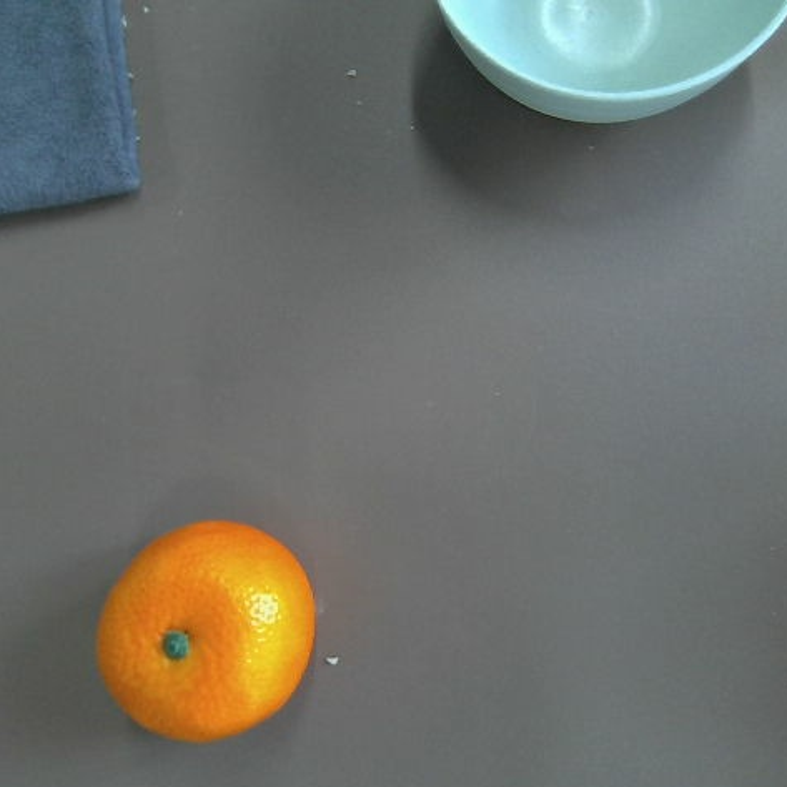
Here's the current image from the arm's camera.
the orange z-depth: 0.245 m
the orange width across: 0.069 m
